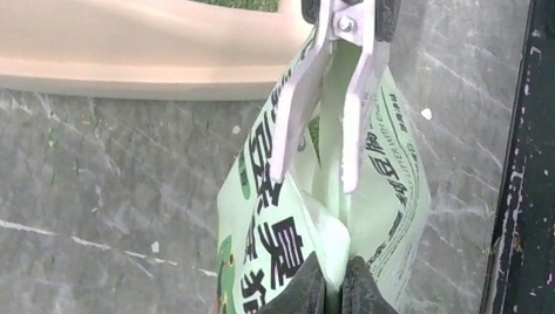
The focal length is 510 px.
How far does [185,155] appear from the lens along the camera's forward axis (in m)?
0.426

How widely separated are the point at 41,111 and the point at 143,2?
0.176 m

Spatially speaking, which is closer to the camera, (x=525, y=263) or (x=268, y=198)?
(x=268, y=198)

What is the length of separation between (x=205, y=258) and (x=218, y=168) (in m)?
0.073

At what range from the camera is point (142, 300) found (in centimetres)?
38.9

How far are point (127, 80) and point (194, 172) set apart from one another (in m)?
0.094

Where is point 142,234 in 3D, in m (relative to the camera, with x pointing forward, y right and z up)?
(0.406, -0.101, -0.061)

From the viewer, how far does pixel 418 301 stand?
1.211 feet

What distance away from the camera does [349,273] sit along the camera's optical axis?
0.121 meters

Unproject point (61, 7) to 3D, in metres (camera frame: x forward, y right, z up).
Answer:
(0.322, -0.121, 0.084)

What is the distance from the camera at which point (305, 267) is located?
127 mm

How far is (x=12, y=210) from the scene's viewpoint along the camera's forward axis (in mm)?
422

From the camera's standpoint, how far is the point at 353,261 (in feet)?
0.424

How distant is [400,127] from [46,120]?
0.344 m

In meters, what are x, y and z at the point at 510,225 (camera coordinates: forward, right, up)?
(0.382, 0.188, -0.054)

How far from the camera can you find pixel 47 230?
414mm

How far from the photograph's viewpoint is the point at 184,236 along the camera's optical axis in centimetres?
40.3

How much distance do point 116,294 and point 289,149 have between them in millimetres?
300

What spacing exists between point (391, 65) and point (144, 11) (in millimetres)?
210

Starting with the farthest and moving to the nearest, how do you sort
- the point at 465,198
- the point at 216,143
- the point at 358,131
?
the point at 216,143, the point at 465,198, the point at 358,131

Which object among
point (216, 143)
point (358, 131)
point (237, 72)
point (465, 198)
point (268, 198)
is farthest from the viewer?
point (216, 143)

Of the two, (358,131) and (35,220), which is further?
(35,220)

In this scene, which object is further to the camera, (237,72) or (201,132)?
(201,132)
